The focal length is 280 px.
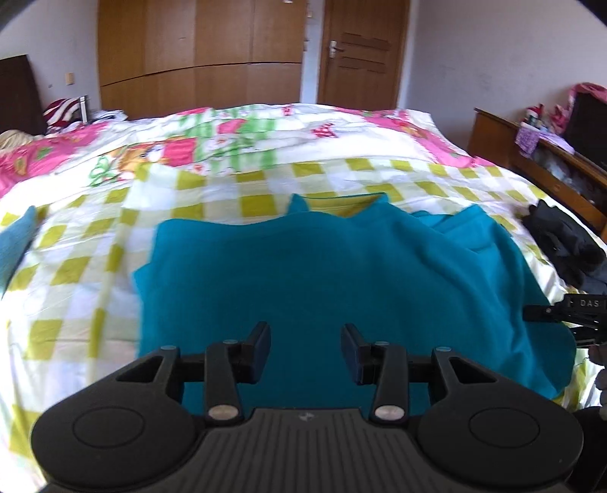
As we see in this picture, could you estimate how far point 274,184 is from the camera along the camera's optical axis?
477mm

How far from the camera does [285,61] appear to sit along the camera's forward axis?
1.747 metres

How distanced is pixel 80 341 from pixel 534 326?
0.464m

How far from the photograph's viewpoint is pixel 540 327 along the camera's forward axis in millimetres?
215

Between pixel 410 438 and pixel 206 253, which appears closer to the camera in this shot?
pixel 410 438

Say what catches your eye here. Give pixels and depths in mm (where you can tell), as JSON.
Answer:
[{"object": "yellow-and-white checked sheet", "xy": [76, 266], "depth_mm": 286}, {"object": "teal fleece garment", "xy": [334, 273], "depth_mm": 266}, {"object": "yellow-lined collar", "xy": [342, 205], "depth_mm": 413}, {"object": "light blue cloth", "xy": [15, 243]}]

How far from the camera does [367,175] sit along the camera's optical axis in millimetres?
519

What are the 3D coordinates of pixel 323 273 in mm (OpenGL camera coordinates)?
(16, -10, -265)

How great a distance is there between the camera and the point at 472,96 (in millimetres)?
1658

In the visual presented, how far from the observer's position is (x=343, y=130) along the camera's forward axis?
628 mm

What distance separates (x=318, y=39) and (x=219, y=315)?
2.823m

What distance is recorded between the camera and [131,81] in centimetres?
152.0

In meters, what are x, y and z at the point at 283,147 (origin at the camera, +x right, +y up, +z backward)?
(-0.048, 0.250, -0.573)

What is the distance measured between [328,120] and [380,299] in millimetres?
768

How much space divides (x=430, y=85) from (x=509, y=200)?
7.564 feet

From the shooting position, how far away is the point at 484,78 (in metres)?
1.469

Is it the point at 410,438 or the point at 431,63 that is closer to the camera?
the point at 410,438

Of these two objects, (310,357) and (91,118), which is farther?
(91,118)
